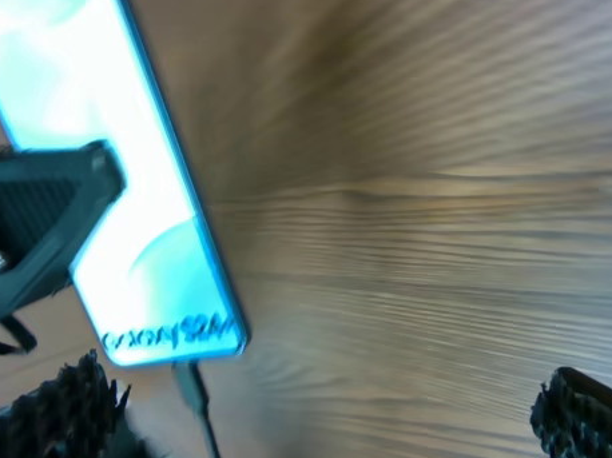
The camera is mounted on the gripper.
<question>Estimate how much forward motion is left before the fingertips draw even with the phone @ (52, 40).
A: 2.5 inches B: 3.7 inches C: 5.5 inches</question>
<answer>B</answer>
<question>In which direction and by how much should the end effector translate sideways to align with the phone @ (52, 40)?
A: 4.0 inches right B: 4.0 inches left</question>
<answer>B</answer>
<question>Should the arm shift up or down, in the image from its camera, to be aimed at the phone @ (52, 40)?
A: down B: up</question>
<answer>B</answer>
